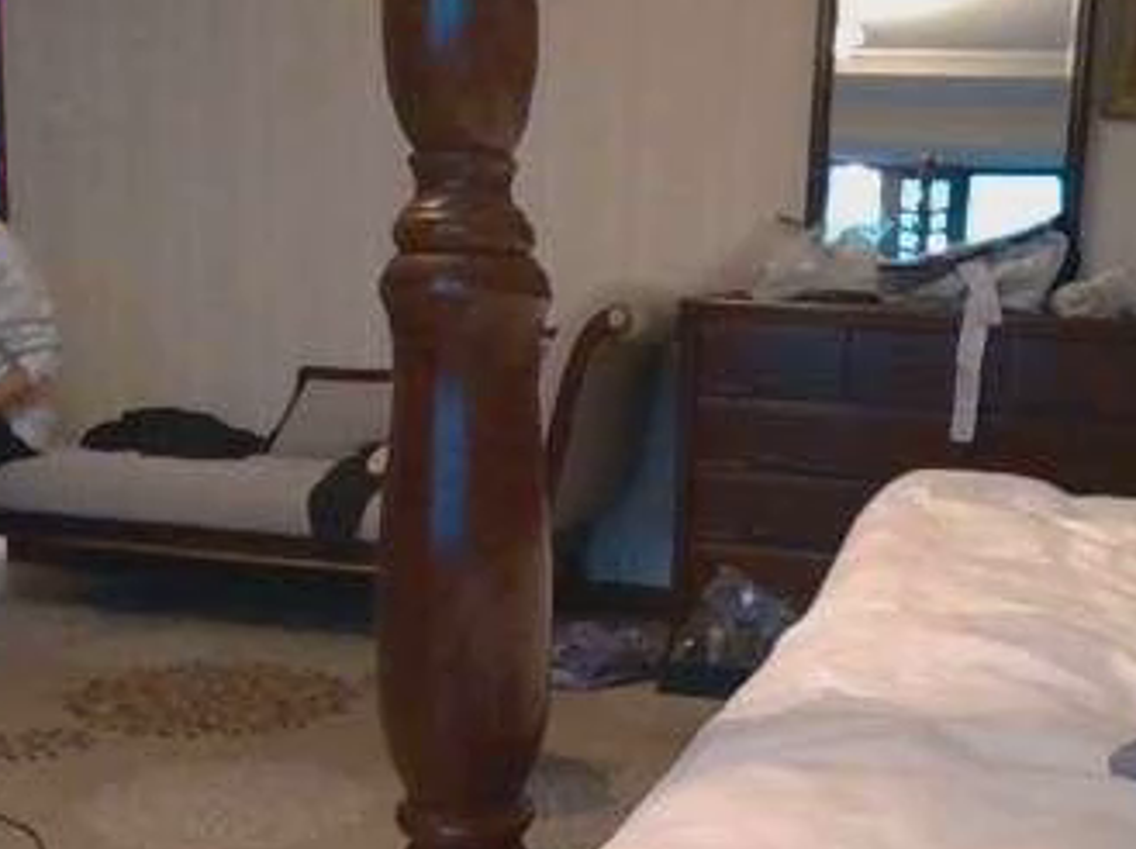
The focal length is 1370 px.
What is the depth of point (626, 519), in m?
3.78
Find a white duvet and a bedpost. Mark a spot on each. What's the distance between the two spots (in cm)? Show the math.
White duvet: at (889, 847), depth ≈ 46.9 cm
Bedpost: at (467, 288), depth ≈ 69.9 cm
Gap in the image plane ≈ 31.1 cm
Depth gap = 69.9 − 46.9 = 23.0 cm
Total distance = √(gap in the image plane² + depth gap²) = √(31.1² + 23.0²) = 38.7 cm
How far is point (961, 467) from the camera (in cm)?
318.0
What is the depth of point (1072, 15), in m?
3.38
